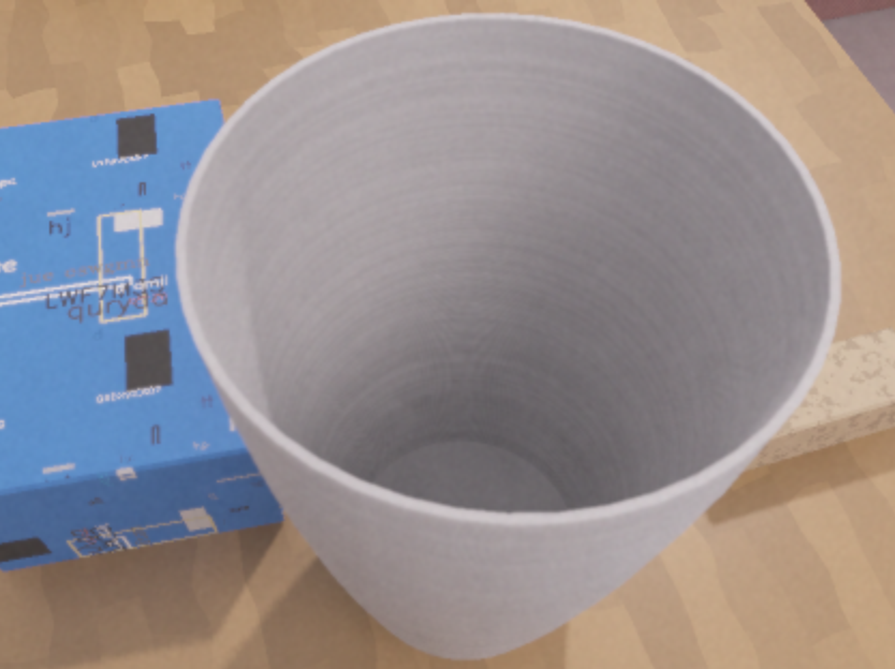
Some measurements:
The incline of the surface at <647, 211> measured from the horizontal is 85 deg.
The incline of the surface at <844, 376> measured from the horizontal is 0 deg.
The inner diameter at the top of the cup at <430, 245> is 80 millimeters.
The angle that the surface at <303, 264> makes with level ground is 83 deg.
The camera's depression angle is 55 deg.
